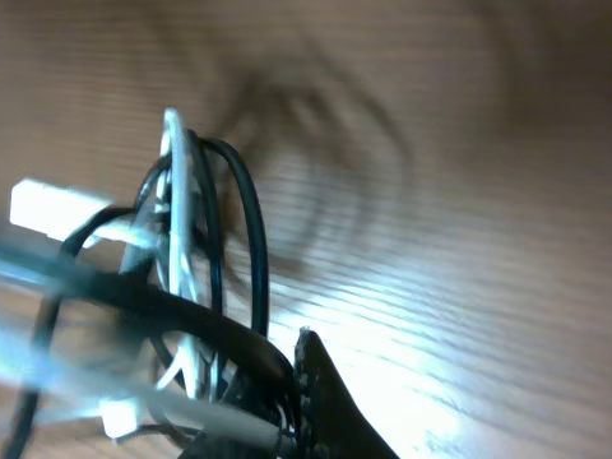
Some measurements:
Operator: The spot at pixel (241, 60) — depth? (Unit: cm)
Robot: 17.6
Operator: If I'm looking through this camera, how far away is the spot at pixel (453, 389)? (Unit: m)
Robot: 0.171
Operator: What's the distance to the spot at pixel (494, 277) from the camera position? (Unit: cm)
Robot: 15.9
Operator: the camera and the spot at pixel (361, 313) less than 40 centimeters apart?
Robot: Yes.
